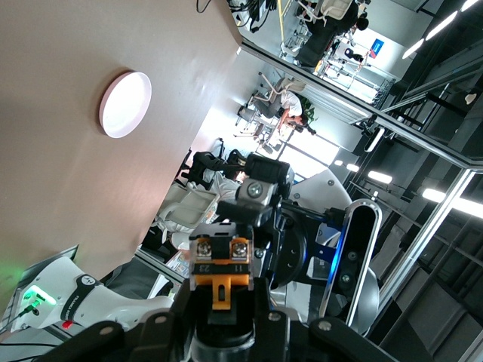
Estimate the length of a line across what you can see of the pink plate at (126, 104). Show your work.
True size ≈ 17.7 cm
Opposite edges: (108, 136), (140, 72)
Size in the image = √((140 - 108)² + (136 - 72)²) = 72 px
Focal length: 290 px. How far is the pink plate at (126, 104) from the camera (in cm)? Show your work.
Depth = focal length · true size / size in the image = 290 · 17.7 / 72 = 71.3 cm
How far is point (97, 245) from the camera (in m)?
1.030
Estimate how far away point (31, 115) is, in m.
0.515
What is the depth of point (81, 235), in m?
0.887
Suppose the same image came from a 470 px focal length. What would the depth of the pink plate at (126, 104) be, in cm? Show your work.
Depth = focal length · true size / size in the image = 470 · 17.7 / 72 = 115.5 cm
